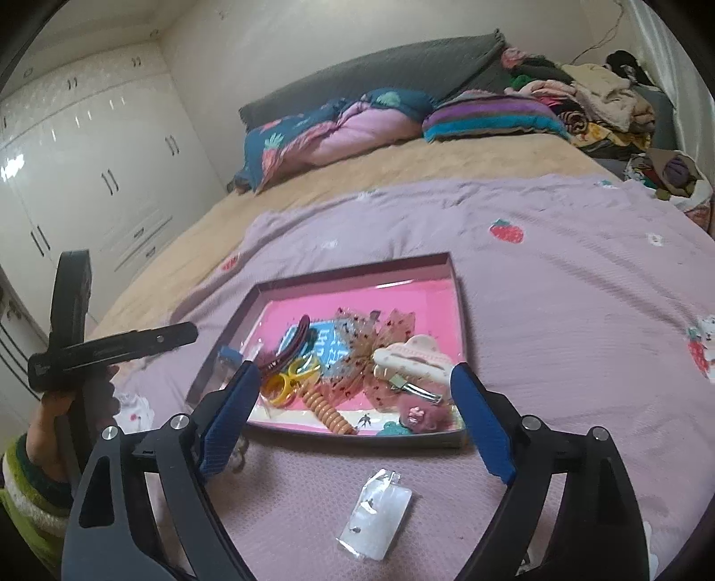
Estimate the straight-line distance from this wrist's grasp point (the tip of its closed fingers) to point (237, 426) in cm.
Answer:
6.4

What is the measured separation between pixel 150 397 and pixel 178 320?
0.576ft

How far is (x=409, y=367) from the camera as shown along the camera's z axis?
21.6 centimetres

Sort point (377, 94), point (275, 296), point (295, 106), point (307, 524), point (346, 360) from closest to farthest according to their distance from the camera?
1. point (307, 524)
2. point (346, 360)
3. point (275, 296)
4. point (377, 94)
5. point (295, 106)

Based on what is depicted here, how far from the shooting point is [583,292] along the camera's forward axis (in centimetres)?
23.4

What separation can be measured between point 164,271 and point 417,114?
128.5cm

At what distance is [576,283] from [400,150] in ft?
3.145

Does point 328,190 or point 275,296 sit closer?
point 275,296

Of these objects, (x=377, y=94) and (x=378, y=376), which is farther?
(x=377, y=94)

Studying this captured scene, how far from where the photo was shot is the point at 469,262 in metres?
0.345

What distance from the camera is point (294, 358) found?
30.6cm

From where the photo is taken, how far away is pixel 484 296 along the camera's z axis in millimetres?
294

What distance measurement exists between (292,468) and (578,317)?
1.061 feet

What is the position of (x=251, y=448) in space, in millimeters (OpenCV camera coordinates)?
(-109, 162, 239)

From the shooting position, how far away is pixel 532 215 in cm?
37.7

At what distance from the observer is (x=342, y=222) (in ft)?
1.856

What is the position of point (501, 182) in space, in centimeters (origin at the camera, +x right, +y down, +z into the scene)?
(32.1, -24.5, 50.8)

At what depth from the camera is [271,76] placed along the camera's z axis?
1.735 meters

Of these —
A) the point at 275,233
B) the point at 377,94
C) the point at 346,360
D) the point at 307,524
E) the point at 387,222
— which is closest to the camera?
the point at 307,524

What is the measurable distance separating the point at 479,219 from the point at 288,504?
47.3 centimetres

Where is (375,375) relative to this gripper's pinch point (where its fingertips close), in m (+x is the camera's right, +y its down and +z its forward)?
(0.017, 0.037, 0.110)

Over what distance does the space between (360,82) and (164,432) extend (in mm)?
2146

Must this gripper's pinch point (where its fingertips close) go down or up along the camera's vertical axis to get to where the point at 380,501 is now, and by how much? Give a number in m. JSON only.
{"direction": "down", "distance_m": 0.119}

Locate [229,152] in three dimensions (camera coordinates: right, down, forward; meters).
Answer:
(-1.278, -1.442, 2.320)

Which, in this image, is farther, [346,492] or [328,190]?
[328,190]

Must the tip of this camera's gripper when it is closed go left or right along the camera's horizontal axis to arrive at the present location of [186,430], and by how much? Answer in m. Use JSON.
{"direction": "left", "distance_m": 0.053}

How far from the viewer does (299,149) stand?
1143 mm
